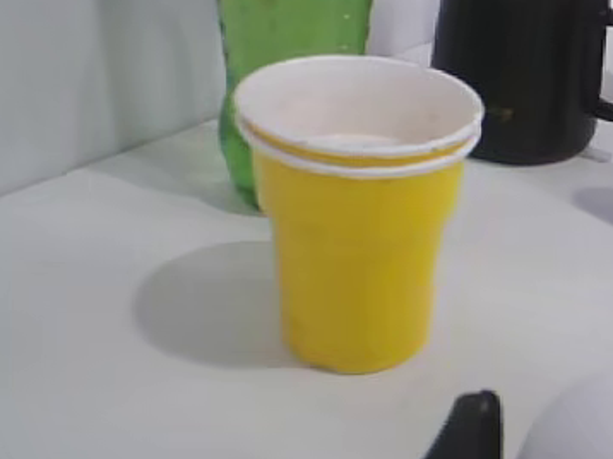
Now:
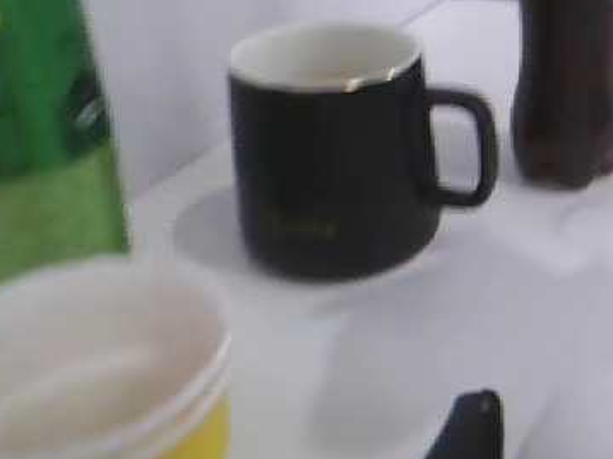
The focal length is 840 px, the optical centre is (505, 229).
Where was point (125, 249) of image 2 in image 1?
hidden
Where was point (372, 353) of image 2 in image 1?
[530, 217]
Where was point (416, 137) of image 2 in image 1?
[592, 51]
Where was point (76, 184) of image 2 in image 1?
[346, 9]
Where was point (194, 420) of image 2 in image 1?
[452, 158]
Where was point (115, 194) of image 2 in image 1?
[365, 31]
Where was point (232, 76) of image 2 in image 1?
out of view
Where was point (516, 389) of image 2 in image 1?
out of view
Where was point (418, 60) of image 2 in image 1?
out of view
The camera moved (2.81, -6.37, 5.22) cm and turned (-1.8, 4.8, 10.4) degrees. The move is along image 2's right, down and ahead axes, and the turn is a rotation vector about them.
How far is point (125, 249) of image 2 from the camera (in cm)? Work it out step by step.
Same point in image 1: hidden, so can't triangulate
Estimated depth ≈ 28.3 cm
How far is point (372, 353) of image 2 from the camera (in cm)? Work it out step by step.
Same point in image 1: (530, 217)
Lens distortion: small
Corrected for the turn = (530, 217) rotated by (1.8, -4.8, -10.4) degrees = (455, 193)
Shift in y = 193 - 353 = -160 px
Pixels from centre = 193 - 229 = -36 px
Depth = (focal length * move down - pixels from centre * move ahead) / shift = (840 * (-6.37) - (-36) * 5.22) / (-160) = (-5350.8 - (-187.92)) / (-160) = -5162.88 / (-160) = 32.3 cm
